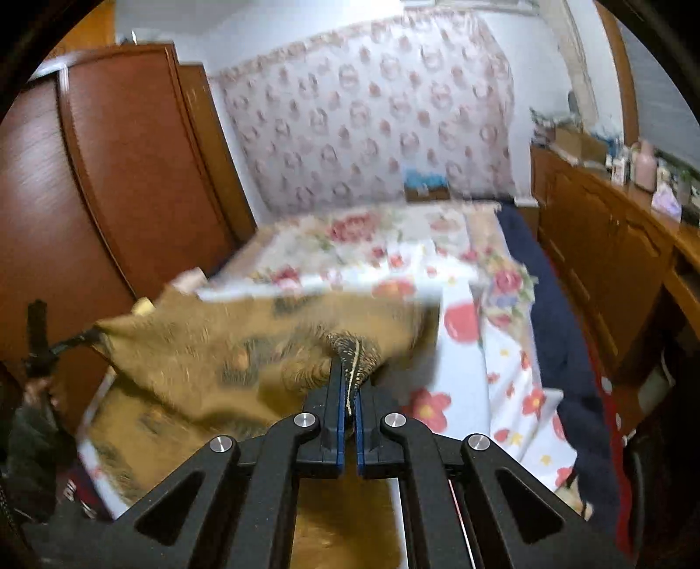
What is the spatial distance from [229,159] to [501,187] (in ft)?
6.898

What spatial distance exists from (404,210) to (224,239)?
100.7cm

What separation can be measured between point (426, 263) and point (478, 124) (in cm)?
143.7

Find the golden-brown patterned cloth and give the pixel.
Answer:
(210, 350)

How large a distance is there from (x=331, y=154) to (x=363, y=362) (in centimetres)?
208.0

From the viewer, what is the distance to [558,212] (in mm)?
1253

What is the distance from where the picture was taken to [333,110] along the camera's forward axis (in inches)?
64.36

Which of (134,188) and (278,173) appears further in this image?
(278,173)

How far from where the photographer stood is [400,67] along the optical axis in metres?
1.324

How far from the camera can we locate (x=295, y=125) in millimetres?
1751

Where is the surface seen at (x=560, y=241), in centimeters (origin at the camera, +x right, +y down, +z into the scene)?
(130.0, -35.5, 129.1)

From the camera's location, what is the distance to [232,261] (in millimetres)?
1233

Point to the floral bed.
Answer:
[463, 372]

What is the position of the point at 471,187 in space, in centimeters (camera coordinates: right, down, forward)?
(88.5, -81.2, 172.7)

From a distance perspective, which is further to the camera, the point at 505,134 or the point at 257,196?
the point at 257,196

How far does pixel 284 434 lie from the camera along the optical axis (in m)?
0.072

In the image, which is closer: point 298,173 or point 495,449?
point 495,449

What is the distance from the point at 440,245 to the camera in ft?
3.326

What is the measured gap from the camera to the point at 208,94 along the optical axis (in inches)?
58.55
